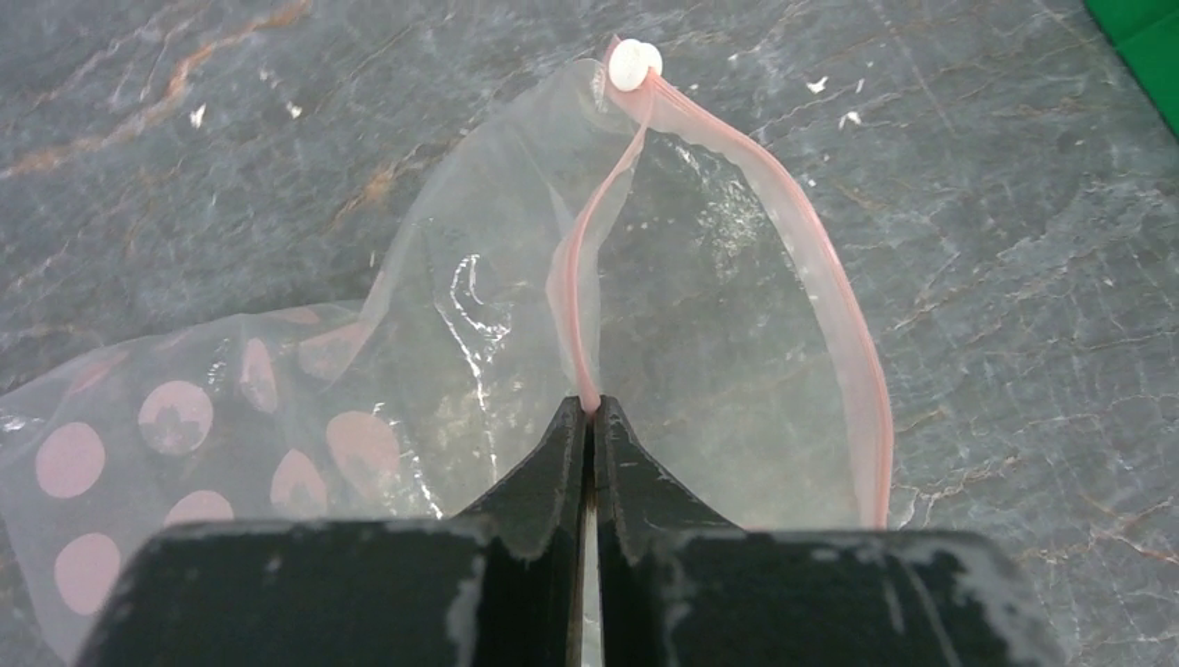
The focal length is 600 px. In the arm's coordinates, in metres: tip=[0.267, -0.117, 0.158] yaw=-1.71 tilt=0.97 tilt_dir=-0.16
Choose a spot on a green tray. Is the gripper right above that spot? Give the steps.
Green tray: pixel (1151, 56)
Going straight down, the gripper lands at: (586, 400)
Gap right in the picture ≈ 0.291 m
Gap up in the picture ≈ 0.173 m
Picture right, in the arm's axes = (cos(yaw), sin(yaw)) = (cos(-1.71), sin(-1.71)) = (-0.139, -0.990)
Picture up, in the arm's axes = (-sin(yaw), cos(yaw)) = (0.990, -0.139)
Move = gap right × picture right + gap up × picture up = 0.291 × (-0.139, -0.990) + 0.173 × (0.990, -0.139) = (0.131, -0.312) m
New position = tip + move = (0.267, -0.117) + (0.131, -0.312) = (0.398, -0.429) m
Length of the move = √(0.131² + (-0.312)²) = 0.338 m
Lined up (within 0.02 m)? 0.338 ≥ 0.02, so no
